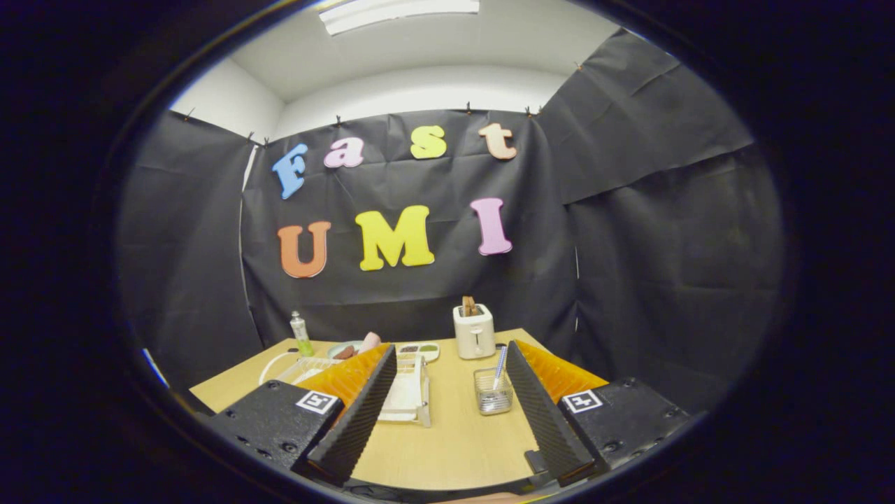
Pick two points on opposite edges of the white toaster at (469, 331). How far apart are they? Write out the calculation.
Real span ≈ 11.9 cm
Edges: (455, 333), (493, 329)
Span in the image = √((493 − 455)² + (333 − 329)²) = 38 px
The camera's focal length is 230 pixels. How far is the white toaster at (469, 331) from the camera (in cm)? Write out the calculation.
Distance = focal length × real span ÷ span in the image = 230 × 11.9 ÷ 38 = 72.0 cm
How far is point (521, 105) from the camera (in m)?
1.086
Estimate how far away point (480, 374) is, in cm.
44.5
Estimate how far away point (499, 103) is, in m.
1.083
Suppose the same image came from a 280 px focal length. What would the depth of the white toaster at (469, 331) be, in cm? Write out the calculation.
Distance = focal length × real span ÷ span in the image = 280 × 11.9 ÷ 38 = 87.7 cm
